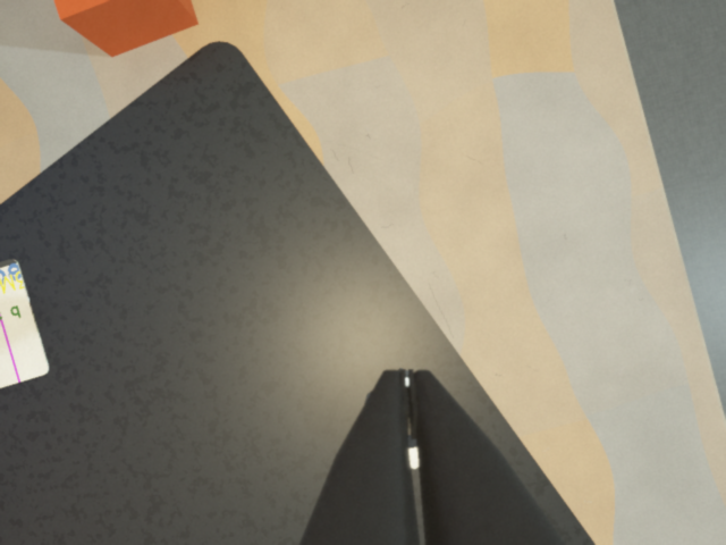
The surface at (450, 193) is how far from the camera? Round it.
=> 22 centimeters
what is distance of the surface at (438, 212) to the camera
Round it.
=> 22 centimeters
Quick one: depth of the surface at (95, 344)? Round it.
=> 23 centimeters
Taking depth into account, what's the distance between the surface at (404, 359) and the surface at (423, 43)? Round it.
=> 13 centimeters
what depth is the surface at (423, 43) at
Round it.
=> 22 centimeters
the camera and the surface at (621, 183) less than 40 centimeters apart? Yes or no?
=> yes
